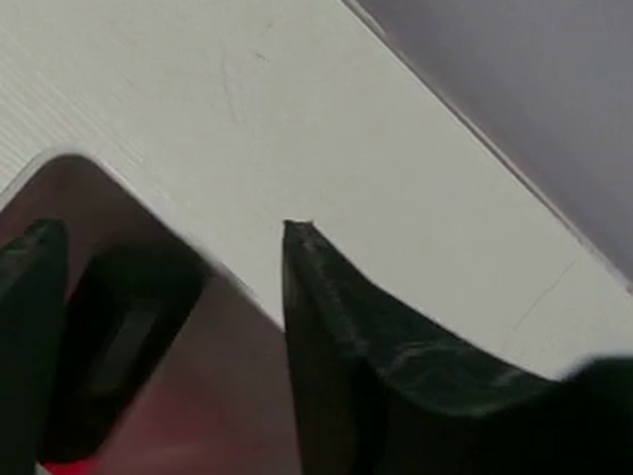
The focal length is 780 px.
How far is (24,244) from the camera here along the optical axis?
122 mm

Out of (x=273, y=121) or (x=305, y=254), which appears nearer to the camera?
(x=305, y=254)

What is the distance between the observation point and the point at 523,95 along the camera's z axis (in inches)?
19.83

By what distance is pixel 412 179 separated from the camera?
43.5 centimetres

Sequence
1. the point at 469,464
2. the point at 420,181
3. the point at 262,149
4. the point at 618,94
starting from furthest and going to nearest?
the point at 618,94
the point at 420,181
the point at 262,149
the point at 469,464

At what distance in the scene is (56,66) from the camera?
0.306 meters

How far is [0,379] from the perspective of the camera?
10.0 cm

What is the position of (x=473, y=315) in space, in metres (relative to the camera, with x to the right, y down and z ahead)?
(0.081, 0.040, 0.433)

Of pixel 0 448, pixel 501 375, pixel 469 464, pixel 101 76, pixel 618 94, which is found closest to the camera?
pixel 469 464

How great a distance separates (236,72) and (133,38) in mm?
57

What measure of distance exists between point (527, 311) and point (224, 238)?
205 millimetres

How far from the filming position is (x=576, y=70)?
0.478 meters

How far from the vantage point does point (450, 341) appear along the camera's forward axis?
0.305ft

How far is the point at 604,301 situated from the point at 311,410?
1.470 ft

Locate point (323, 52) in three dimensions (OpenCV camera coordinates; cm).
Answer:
(0.4, -10.0, 42.0)

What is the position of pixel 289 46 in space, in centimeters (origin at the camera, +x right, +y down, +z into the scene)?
(-1.4, -10.0, 40.3)

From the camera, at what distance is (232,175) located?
35.2 centimetres

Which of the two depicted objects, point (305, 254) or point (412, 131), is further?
point (412, 131)

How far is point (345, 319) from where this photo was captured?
9.7cm

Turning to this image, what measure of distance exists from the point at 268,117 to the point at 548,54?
7.69 inches

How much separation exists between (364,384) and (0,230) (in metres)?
0.097

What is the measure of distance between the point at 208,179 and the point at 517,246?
0.215 meters

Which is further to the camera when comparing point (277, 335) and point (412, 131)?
point (412, 131)
